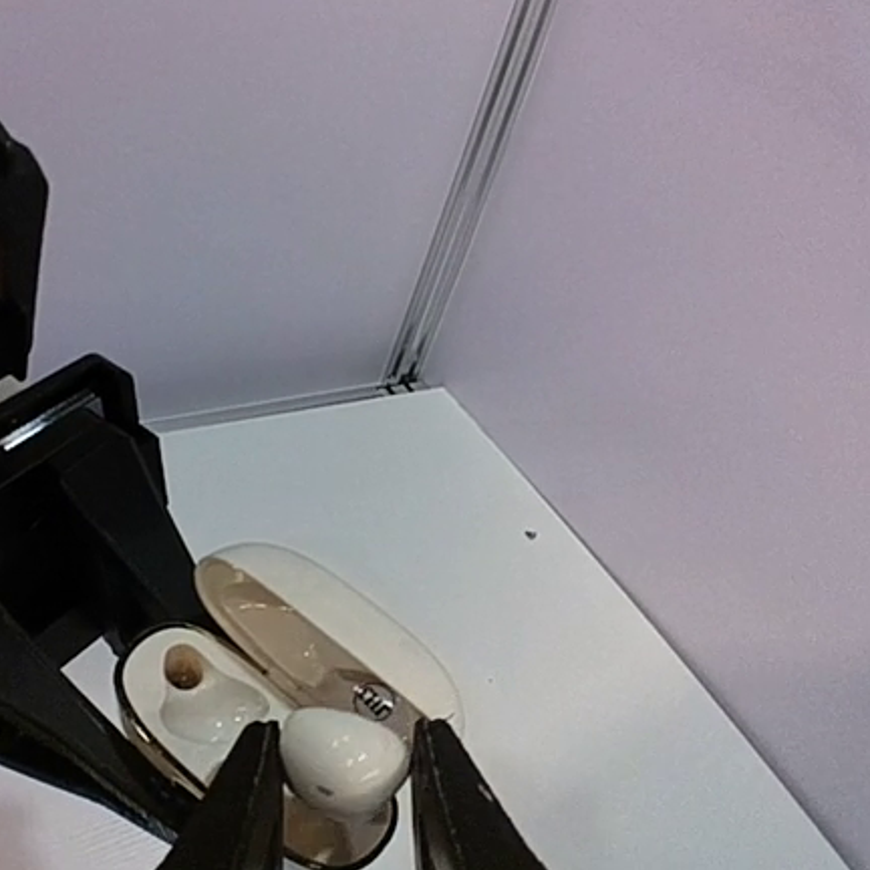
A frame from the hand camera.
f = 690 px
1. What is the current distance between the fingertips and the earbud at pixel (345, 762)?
10 mm
